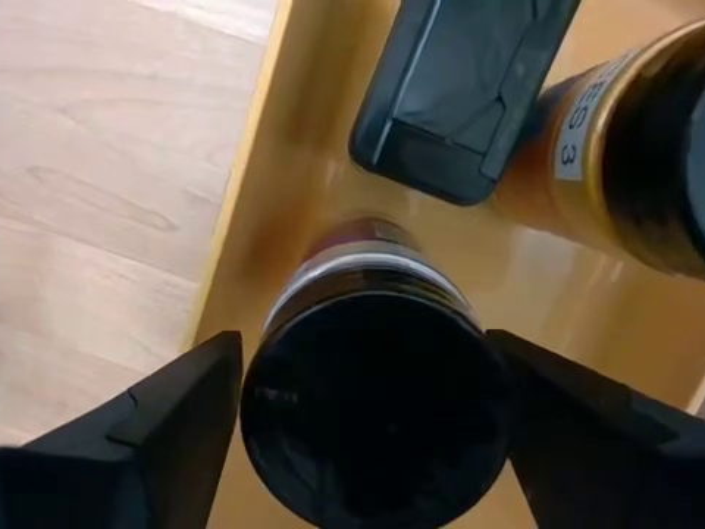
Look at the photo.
- What's farther from the viewpoint: the black-lidded jar at x=372, y=385 or point x=360, y=218?
= point x=360, y=218
- What's farther from the viewpoint: point x=223, y=429 or point x=82, y=40?
= point x=82, y=40
- What's farther from the viewpoint: point x=520, y=473 or point x=223, y=37?
= point x=223, y=37
- What's farther from the viewpoint: point x=432, y=112 or point x=22, y=152?
= point x=22, y=152
- Measure the straight-line distance from the black-lidded jar at x=372, y=385 to point x=82, y=40. I need it in millimetres.
= 171
- Point x=520, y=473 and point x=360, y=218: distance? I need it in millimetres.
= 104
